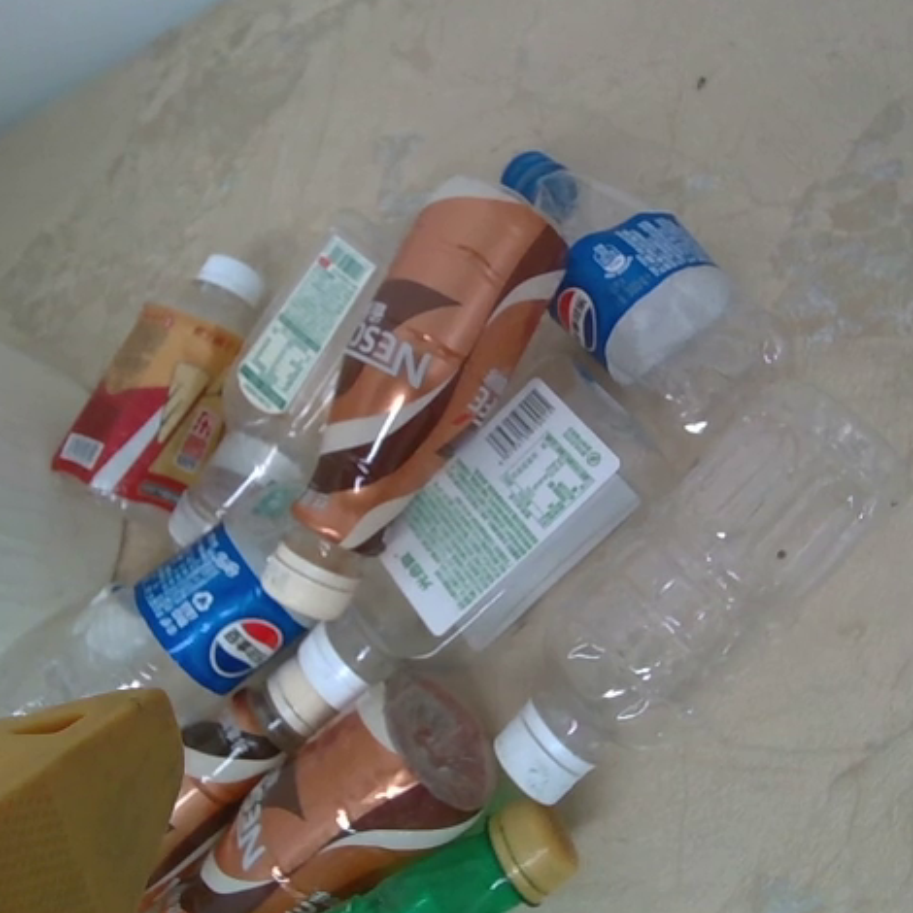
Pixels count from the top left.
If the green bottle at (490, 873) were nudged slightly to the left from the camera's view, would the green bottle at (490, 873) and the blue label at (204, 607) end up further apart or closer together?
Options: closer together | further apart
closer together
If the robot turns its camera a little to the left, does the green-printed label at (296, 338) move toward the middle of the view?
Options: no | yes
yes
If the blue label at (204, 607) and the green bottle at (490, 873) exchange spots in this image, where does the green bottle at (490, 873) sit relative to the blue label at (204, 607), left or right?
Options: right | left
left
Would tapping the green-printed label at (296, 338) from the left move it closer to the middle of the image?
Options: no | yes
yes
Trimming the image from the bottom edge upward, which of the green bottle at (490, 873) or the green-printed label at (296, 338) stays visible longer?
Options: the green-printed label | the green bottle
the green-printed label
